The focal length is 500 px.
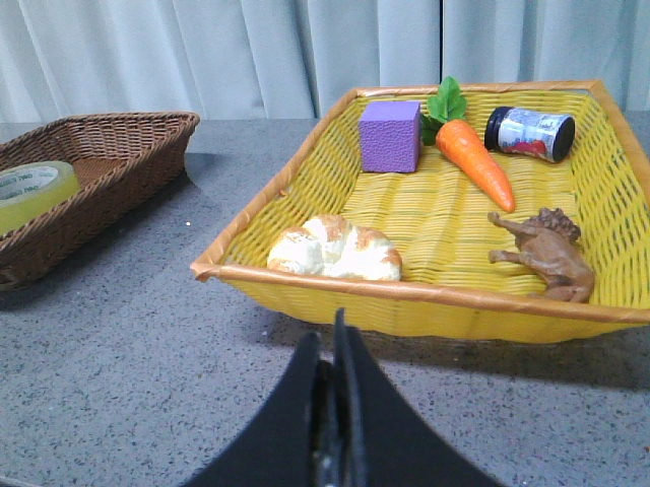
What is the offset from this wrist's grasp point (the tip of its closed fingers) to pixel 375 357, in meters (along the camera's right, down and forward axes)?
(0.033, 0.053, 0.222)

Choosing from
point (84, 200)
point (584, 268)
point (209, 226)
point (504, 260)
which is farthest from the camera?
point (209, 226)

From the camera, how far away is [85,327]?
0.403 metres

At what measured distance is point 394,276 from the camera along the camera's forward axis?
0.344 m

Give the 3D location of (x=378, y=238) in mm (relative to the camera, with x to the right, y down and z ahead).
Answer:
(42, 5, 369)

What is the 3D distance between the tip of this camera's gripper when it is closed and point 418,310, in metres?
0.190

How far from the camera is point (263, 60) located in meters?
0.762

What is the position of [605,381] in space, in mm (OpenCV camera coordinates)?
(168, 89, 299)

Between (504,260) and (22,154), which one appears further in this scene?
(22,154)

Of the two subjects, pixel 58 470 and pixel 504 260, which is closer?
pixel 58 470

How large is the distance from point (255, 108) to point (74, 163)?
0.285 metres

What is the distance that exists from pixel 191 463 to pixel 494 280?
0.243 metres

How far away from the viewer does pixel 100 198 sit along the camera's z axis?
0.495 meters

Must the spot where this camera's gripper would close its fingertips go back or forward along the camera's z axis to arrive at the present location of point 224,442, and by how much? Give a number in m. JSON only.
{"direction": "forward", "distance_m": 0.178}

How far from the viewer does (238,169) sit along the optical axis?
64.9cm

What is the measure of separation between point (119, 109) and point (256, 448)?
95.0 centimetres

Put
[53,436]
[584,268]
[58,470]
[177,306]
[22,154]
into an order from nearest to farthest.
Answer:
[58,470], [53,436], [584,268], [177,306], [22,154]

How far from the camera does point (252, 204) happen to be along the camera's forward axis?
40.9cm

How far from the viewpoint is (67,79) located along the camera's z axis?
90.4cm

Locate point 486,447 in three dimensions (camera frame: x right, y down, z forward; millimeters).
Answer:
(89, 117, 272)

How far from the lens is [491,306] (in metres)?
0.272

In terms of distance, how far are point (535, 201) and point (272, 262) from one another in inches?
10.54

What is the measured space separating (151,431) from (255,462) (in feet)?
0.901

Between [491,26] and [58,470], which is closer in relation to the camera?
[58,470]

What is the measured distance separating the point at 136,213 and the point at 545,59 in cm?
55.6

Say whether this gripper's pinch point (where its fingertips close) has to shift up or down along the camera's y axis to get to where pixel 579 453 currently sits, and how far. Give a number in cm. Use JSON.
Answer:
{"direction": "down", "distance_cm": 8.3}

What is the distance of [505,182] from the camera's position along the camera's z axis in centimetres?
47.7
